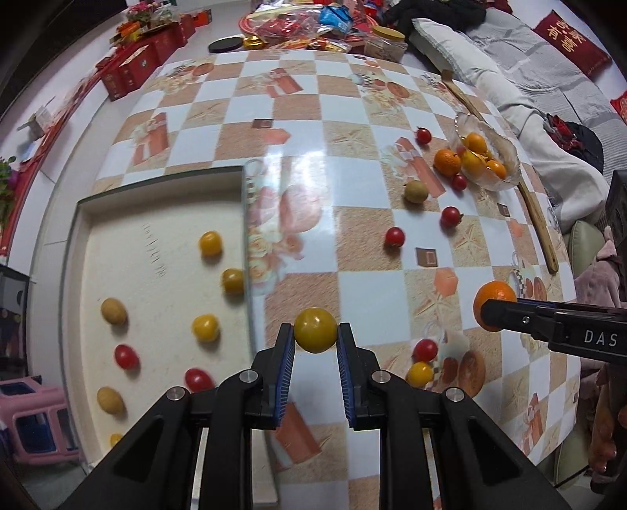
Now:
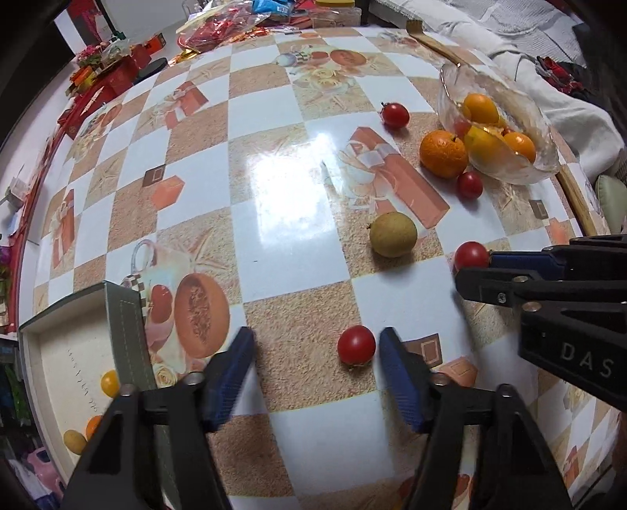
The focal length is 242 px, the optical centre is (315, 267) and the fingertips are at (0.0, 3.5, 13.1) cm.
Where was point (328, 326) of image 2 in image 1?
[378, 228]
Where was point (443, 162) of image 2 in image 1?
[446, 166]
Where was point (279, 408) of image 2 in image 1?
[346, 268]
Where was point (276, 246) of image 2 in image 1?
[352, 183]
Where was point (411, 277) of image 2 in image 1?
[422, 217]
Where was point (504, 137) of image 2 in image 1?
[486, 161]
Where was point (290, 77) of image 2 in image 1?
[361, 93]
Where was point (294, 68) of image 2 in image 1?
[363, 88]
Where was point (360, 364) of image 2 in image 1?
[397, 247]
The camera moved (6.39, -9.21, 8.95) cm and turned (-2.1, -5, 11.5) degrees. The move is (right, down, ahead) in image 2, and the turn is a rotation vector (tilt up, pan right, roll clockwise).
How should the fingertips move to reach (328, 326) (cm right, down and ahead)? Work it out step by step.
In image 1: (378, 228)
Lens distortion: small
With the camera's turn undone = (378, 228) rotated by (2.1, 5, -11.5) degrees = (391, 203)
Disparity in y = 203 - 326 = -123 px
Pixels from centre = 203 - 267 = -64 px
Depth = (focal length * move down - pixels from centre * move ahead) / disparity = (242 * (-9.21) - (-64) * 8.95) / (-123) = (-2228.82 - (-572.8)) / (-123) = -1656.02 / (-123) = 13.5 cm
Right of the camera = (x - centre x) * depth / focal length = (328 - 315) * 13.5 / 242 = 0.7 cm
Down from the camera = (y - centre y) * depth / focal length = (326 - 267) * 13.5 / 242 = 3.3 cm
Offset = (right, down, depth) - fingertips = (0.7, 3.3, 13.5) - (0.0, 3.5, 13.1) = (0.7, -0.2, 0.4) cm
Between the fingers? yes
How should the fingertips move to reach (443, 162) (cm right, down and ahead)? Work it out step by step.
In image 1: (446, 166)
Lens distortion: too large to triangulate
Estimated depth: about 13.4 cm
Right of the camera: about 8.5 cm
Down from the camera: about -7.0 cm
Offset = (right, down, depth) - fingertips = (8.5, -7.0, 13.4) - (0.0, 3.5, 13.1) = (8.5, -10.5, 0.3) cm
Between the fingers? no
